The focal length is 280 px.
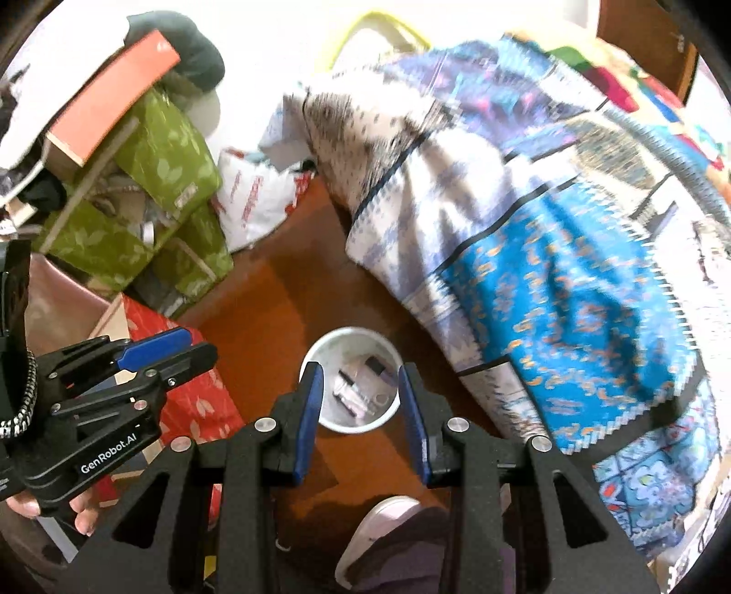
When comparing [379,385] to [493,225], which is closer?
[493,225]

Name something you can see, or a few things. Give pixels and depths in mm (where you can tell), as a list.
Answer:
- white round trash bin [352,424]
- marker pen [349,398]: 615 mm

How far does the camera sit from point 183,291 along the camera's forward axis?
767mm

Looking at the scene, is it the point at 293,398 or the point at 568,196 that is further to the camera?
the point at 568,196

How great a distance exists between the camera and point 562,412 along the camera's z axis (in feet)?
0.69

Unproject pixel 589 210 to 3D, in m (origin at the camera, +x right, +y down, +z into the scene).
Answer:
(0.231, -0.091, 0.198)

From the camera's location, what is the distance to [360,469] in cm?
57.3

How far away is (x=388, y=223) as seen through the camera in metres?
0.30

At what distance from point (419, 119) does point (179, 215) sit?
1.720 feet

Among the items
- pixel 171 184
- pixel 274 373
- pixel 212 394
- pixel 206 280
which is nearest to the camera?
pixel 171 184

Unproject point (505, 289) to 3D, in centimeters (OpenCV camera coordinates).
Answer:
(13.7, -1.2, 23.4)

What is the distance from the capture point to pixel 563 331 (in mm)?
209

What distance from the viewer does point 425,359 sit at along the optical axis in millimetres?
640

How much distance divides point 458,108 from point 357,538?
702mm

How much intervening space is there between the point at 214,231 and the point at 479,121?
2.537 feet

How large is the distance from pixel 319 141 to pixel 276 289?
1.635ft

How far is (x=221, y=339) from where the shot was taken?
76.6 centimetres

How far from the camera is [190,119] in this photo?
25.93 inches
